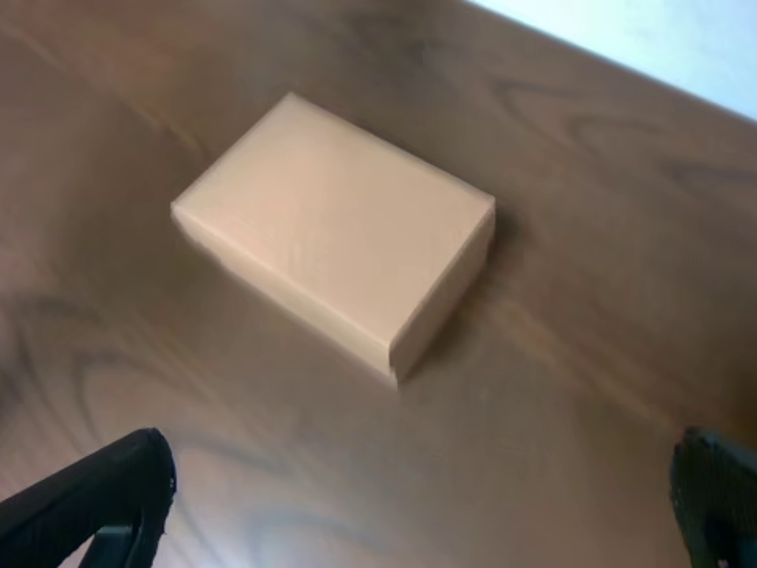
Estimate the left/right move needed to align the gripper with the box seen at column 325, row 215.
6.8 centimeters left
How far ahead of your fingertips is the box, counting only the way the gripper faces?
approx. 27.9 centimeters
